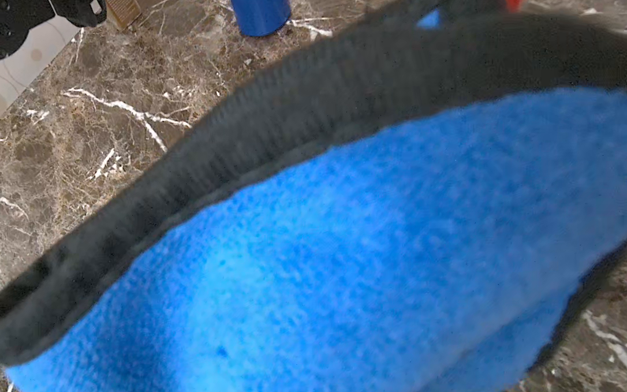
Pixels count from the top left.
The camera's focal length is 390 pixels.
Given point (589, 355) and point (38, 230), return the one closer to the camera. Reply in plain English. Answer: I'd say point (589, 355).
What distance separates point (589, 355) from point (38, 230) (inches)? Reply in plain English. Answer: Around 20.3 in.
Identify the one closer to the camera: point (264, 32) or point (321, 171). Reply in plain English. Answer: Point (321, 171) is closest.
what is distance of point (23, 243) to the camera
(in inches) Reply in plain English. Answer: 15.5 in or so.
